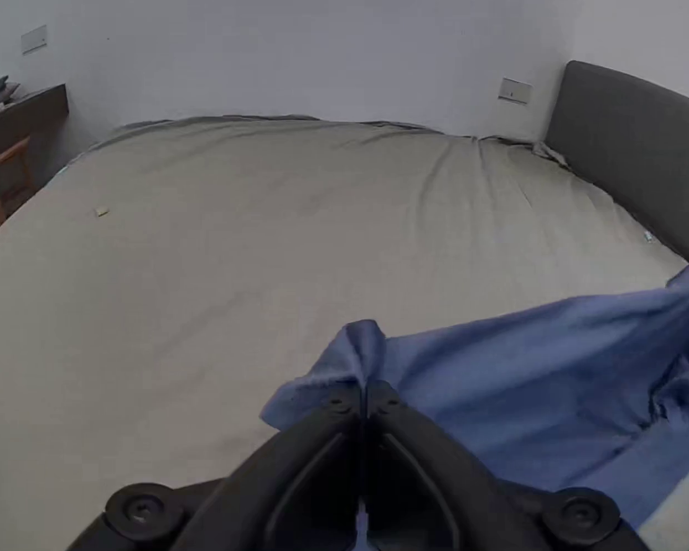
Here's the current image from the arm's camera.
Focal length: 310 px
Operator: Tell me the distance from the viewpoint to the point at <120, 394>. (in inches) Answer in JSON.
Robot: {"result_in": 11.1}
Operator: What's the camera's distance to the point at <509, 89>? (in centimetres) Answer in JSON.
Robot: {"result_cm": 112.5}
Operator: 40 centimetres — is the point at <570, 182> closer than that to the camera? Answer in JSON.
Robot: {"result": false}
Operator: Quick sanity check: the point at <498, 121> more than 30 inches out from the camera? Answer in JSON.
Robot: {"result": true}
